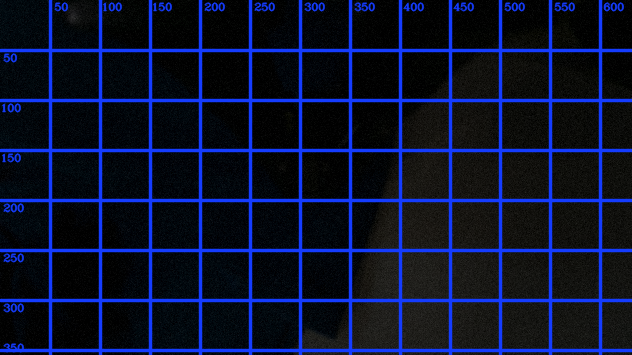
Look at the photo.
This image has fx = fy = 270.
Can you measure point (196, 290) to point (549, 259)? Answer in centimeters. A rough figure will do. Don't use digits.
Sixteen centimetres

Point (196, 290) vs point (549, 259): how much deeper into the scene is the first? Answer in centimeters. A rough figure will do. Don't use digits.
Four centimetres

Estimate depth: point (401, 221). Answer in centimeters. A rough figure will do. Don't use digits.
Eleven centimetres

